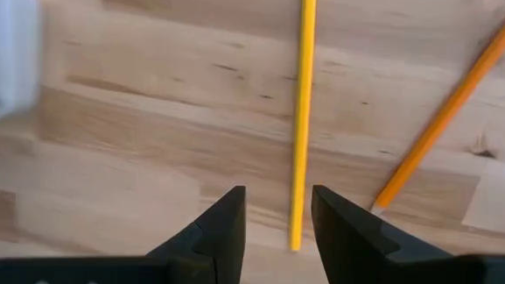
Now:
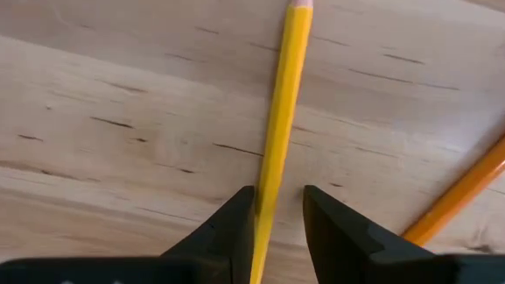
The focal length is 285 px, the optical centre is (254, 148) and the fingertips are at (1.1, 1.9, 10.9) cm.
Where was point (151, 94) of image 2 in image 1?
[246, 47]
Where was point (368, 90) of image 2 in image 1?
[377, 35]
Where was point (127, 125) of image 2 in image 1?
[233, 69]
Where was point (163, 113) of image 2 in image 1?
[254, 59]
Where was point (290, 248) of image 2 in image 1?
[332, 154]
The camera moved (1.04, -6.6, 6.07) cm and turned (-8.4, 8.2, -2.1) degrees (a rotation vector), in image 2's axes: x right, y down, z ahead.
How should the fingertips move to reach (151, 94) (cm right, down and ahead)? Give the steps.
Same point in image 1: (246, 47)
Lens distortion: small
Corrected for the turn = (246, 47) rotated by (8.4, -8.2, 2.1) degrees = (208, -6)
Shift in y = -6 − 94 = -100 px
Pixels from centre = -6 − 148 = -154 px
Depth = (focal length × move down − pixels from centre × move ahead) / shift = (285 × (-6.6) − (-154) × 6.07) / (-100) = (-1881 − (-934.78)) / (-100) = -946.22 / (-100) = 9.5 cm
Right of the camera = (x − centre x) × depth / focal length = (151 − 254) × 9.5 / 285 = -3.4 cm
Down from the camera = (y − centre y) × depth / focal length = (94 − 148) × 9.5 / 285 = -1.8 cm
From the fingertips = (right, down, depth) − fingertips = (-3.4, -1.8, 9.5) − (1.1, 1.9, 10.9) = (-4.5, -3.7, -1.4) cm
Between the fingers? no
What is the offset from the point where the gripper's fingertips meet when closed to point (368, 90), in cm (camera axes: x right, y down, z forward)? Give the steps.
Same point in image 1: (377, 35)
Lens distortion: small
Corrected for the turn = (377, 35) rotated by (8.4, -8.2, 2.1) degrees = (343, -5)
Shift in y = -5 − 90 = -95 px
Pixels from centre = -5 − 148 = -153 px
Depth = (focal length × move down − pixels from centre × move ahead) / shift = (285 × (-6.6) − (-153) × 6.07) / (-95) = (-1881 − (-928.71)) / (-95) = -952.29 / (-95) = 10.0 cm
Right of the camera = (x − centre x) × depth / focal length = (368 − 254) × 10.0 / 285 = 4.0 cm
Down from the camera = (y − centre y) × depth / focal length = (90 − 148) × 10.0 / 285 = -2.0 cm
From the fingertips = (right, down, depth) − fingertips = (4.0, -2.0, 10.0) − (1.1, 1.9, 10.9) = (2.9, -3.9, -0.9) cm
Between the fingers? no
